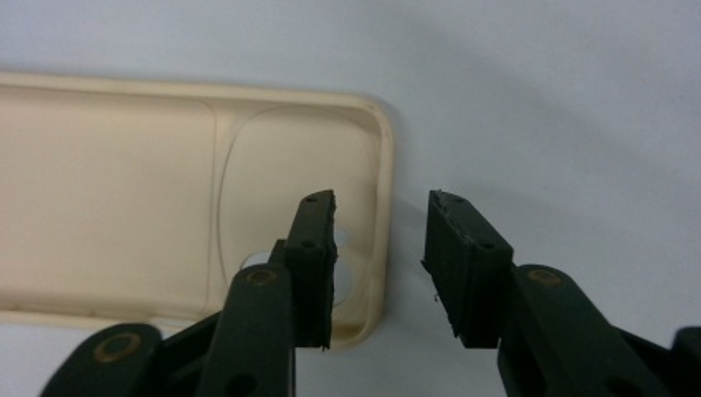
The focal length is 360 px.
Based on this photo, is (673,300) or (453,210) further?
(673,300)

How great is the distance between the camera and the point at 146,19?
0.12 m

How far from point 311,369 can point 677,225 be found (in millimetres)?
134

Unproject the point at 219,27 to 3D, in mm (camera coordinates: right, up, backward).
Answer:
(-43, 57, -118)

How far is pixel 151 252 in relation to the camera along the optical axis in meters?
0.12

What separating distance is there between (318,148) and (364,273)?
4.5 centimetres

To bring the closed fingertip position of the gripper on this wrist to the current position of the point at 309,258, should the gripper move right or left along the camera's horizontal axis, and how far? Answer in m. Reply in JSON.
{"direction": "left", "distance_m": 0.017}

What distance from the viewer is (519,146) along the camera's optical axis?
0.12 metres

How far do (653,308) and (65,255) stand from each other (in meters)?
0.20

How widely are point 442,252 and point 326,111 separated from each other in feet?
0.20

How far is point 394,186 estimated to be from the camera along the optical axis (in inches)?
4.75

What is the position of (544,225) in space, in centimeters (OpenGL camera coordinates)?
(6.6, -0.9, -12.1)

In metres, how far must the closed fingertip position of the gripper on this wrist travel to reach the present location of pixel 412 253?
0.02

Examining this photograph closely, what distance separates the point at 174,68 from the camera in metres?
0.12

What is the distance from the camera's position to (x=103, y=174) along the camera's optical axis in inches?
4.78

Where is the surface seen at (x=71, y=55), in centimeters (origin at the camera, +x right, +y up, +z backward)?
(-9.3, 4.8, -11.9)

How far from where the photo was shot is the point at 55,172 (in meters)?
0.12

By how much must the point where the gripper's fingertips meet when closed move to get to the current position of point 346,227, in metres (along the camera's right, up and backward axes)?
(-0.010, -0.001, -0.009)

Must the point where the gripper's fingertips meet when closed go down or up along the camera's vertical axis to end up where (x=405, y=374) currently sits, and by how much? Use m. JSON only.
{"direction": "down", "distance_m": 0.053}

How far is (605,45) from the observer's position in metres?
0.12

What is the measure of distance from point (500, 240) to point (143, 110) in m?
0.12

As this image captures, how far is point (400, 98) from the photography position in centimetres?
11.9

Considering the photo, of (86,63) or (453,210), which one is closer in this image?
(453,210)

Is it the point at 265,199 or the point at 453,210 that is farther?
the point at 265,199

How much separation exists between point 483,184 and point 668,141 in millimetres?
63
